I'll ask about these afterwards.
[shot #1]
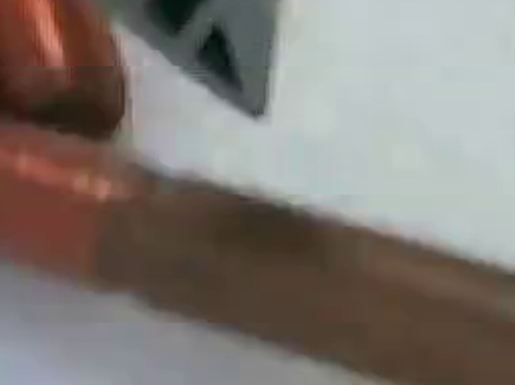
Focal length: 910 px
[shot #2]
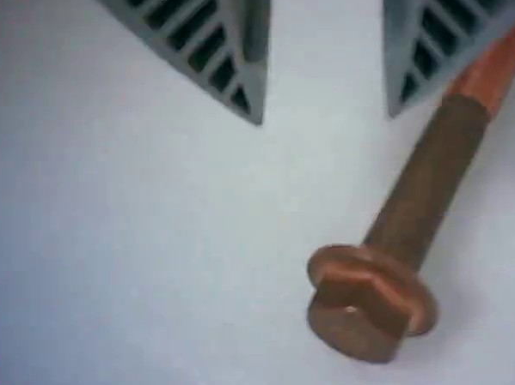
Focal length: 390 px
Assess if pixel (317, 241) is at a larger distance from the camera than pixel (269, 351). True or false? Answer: false
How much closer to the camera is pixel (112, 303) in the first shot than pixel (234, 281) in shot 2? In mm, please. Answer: 32 millimeters
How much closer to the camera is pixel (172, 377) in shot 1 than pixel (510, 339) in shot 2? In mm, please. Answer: 69 millimeters
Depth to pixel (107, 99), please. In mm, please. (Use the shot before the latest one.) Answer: approx. 147 millimeters
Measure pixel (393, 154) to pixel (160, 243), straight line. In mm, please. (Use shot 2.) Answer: approx. 112 millimeters
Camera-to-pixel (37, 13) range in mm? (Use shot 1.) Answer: approx. 141 millimeters
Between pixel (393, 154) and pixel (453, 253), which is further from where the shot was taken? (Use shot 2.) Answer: pixel (453, 253)
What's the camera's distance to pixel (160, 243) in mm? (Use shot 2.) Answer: approx. 176 millimeters
